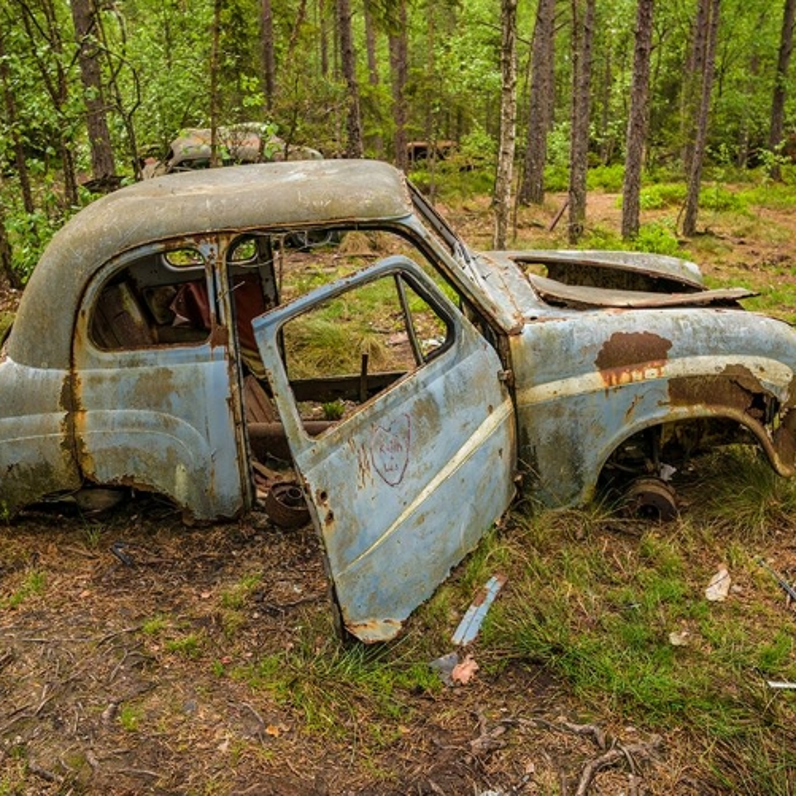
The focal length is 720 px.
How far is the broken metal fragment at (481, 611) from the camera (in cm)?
333.0
